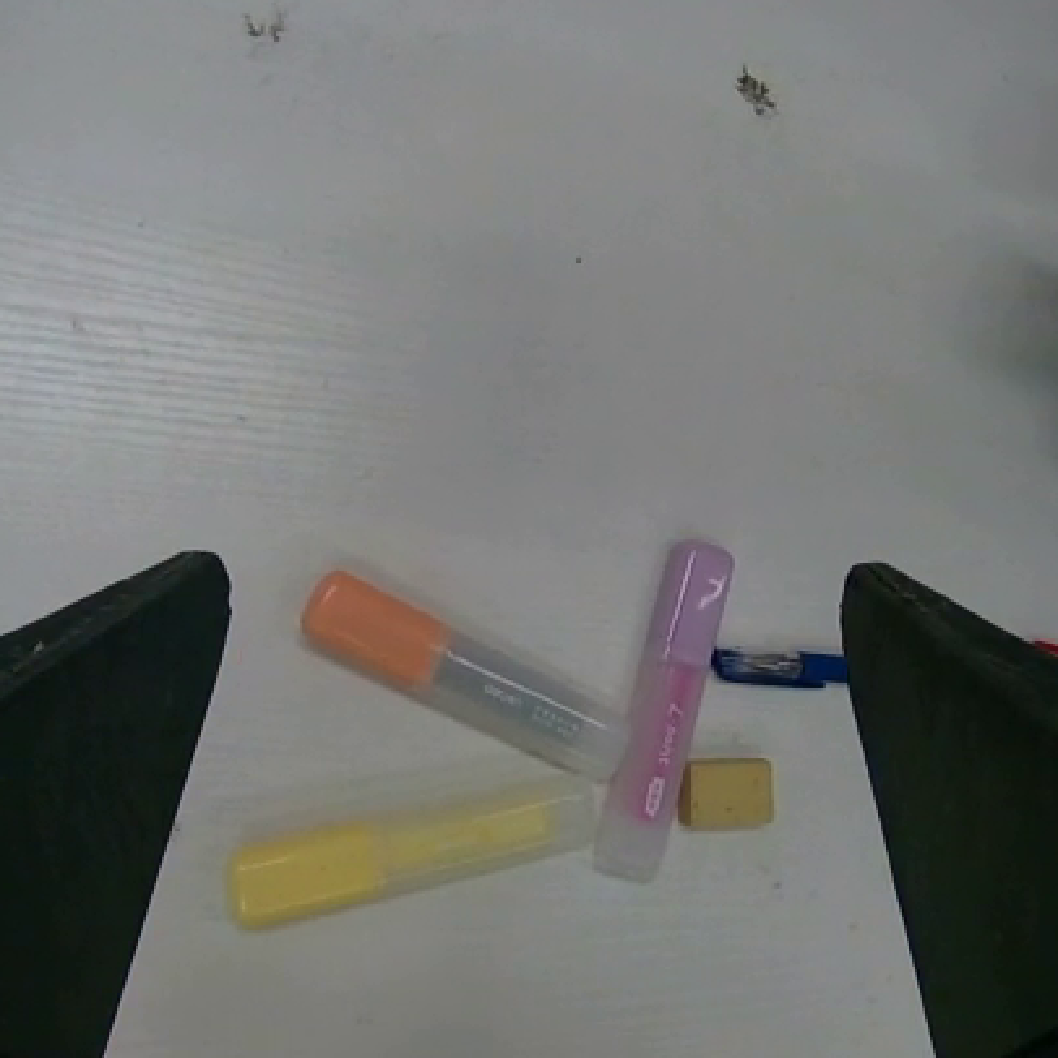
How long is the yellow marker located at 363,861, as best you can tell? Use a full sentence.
At full length, the yellow marker located at 363,861 measures close to 11.7 cm.

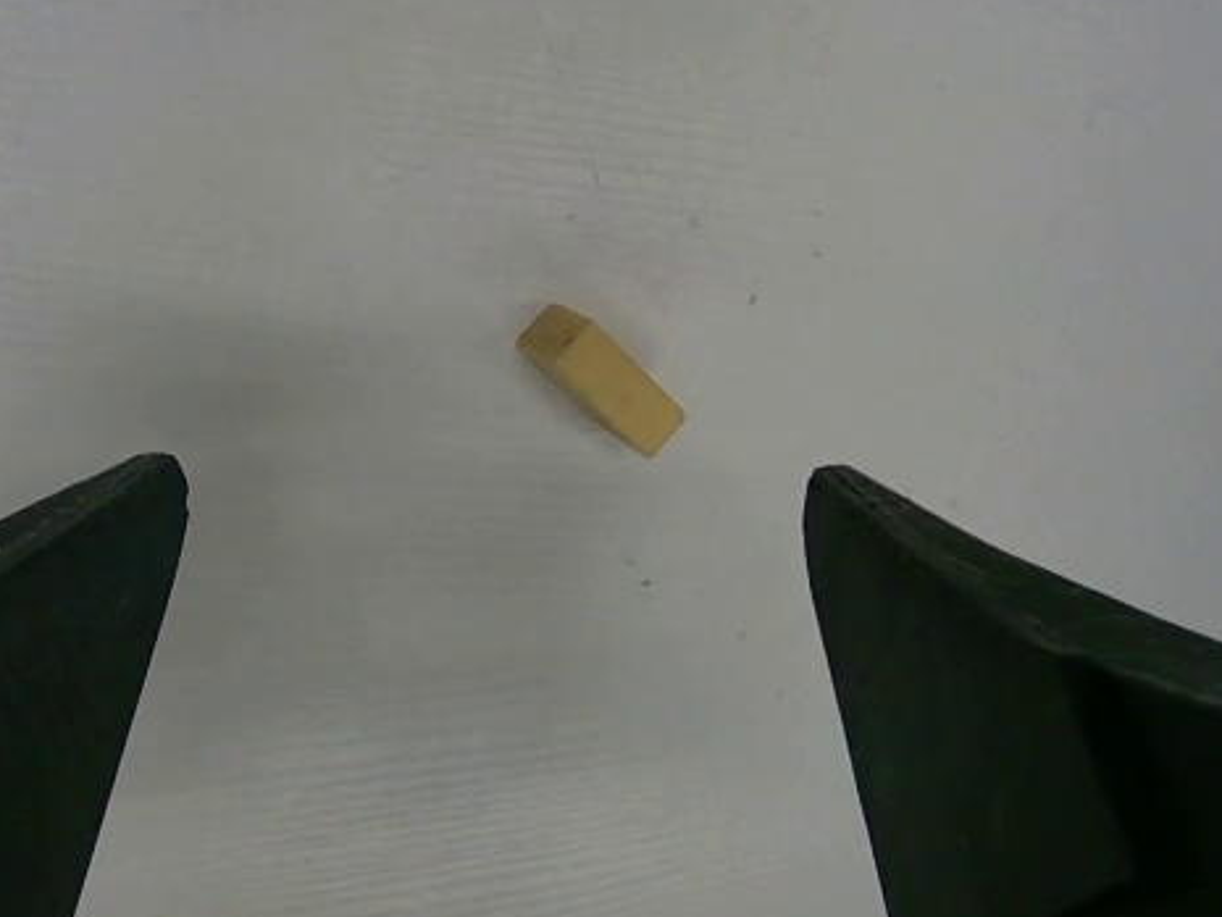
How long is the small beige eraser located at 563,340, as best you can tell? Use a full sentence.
At full length, the small beige eraser located at 563,340 measures close to 3.6 cm.

